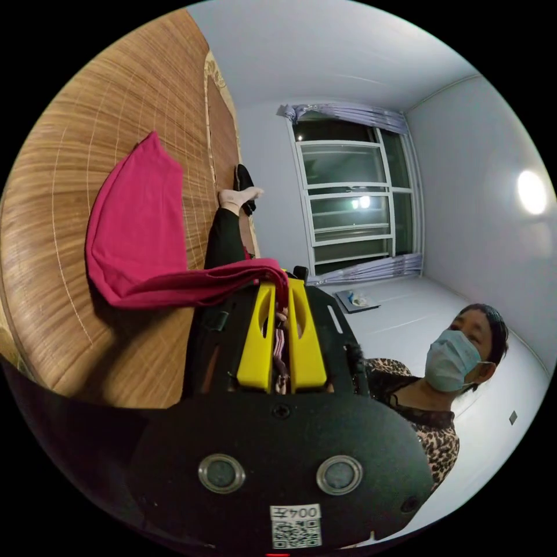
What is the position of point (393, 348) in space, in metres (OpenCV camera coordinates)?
(1.183, 0.677, 1.385)

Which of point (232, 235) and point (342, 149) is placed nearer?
point (232, 235)

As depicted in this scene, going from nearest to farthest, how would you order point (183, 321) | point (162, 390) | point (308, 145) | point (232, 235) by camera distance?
1. point (162, 390)
2. point (183, 321)
3. point (232, 235)
4. point (308, 145)

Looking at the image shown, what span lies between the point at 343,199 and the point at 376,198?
2.142 ft

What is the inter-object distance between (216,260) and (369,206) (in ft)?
9.193

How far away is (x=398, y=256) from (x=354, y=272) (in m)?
0.985

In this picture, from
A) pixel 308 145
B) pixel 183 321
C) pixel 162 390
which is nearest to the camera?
pixel 162 390

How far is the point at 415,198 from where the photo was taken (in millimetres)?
2098

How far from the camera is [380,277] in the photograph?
8.400 feet

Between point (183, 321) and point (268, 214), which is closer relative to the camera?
point (183, 321)

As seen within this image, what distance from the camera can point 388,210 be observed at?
92.61 inches

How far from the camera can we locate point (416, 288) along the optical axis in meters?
2.222

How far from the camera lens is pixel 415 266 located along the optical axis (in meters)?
2.503

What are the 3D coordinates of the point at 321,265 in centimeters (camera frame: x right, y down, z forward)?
(70.0, -31.6, 270.7)

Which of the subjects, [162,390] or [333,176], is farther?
[333,176]

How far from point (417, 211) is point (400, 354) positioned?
101.56 inches

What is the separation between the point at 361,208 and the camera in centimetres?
238.9

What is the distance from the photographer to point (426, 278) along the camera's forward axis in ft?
7.895

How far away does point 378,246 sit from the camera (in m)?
2.627

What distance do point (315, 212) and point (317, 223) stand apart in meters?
0.178

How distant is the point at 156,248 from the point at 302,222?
7.465ft

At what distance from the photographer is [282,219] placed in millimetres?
2294

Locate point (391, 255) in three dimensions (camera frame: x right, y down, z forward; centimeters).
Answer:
(205.0, -53.3, 257.0)
